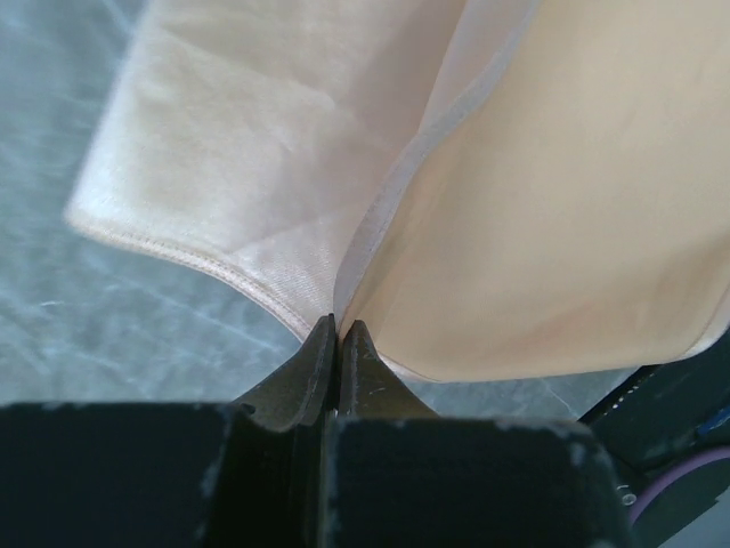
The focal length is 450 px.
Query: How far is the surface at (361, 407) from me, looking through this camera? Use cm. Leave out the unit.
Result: 7.7
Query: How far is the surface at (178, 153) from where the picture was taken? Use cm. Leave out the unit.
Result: 18.3
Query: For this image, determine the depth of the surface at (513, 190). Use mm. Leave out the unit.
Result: 200
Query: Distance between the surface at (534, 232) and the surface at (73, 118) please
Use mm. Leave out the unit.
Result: 201
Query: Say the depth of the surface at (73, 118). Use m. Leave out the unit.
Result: 0.174
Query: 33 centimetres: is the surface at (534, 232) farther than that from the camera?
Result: no
